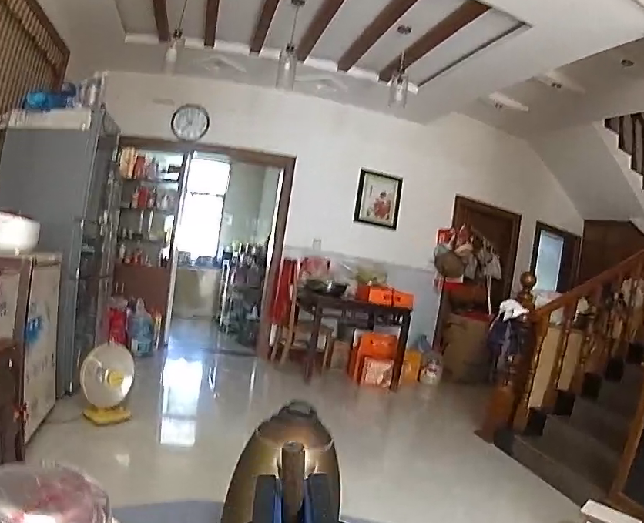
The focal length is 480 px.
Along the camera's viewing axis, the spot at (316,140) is 185 inches out.
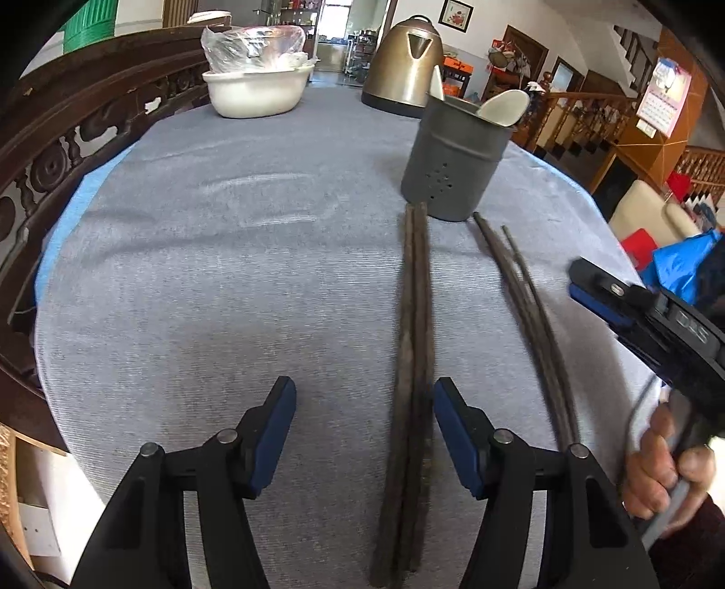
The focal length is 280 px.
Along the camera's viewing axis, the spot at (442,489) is 4 inches out.
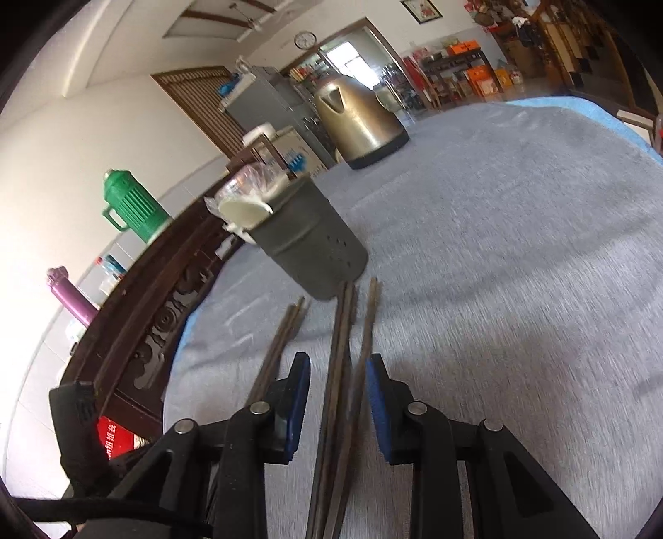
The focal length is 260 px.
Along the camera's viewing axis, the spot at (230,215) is 7 inches out.
